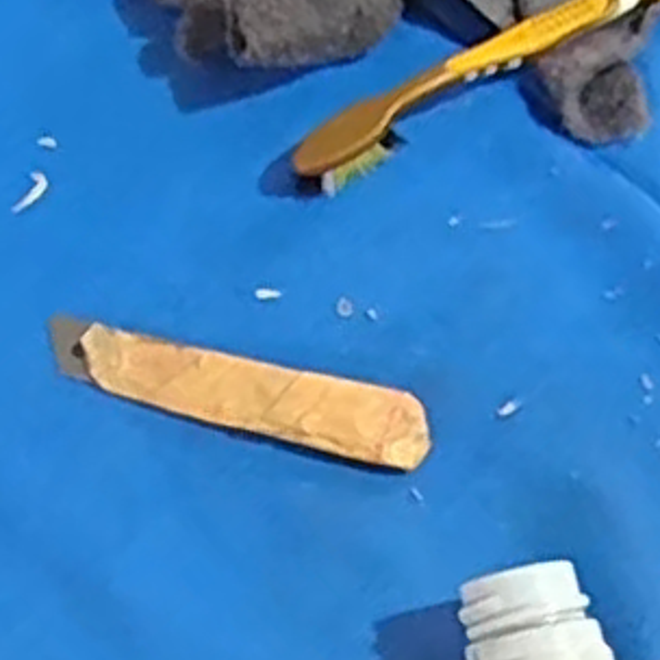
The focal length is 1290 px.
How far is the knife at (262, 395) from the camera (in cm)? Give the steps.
Edges: (53, 355), (430, 437)
Real span parallel to the image plane: about 10.8 cm
Span in pixels = sqrt((430 - 53)^2 + (437 - 355)^2) = 386 px
Depth = focal length * real span / span in pixels = 1290 * 10.8 / 386 = 36.1 cm
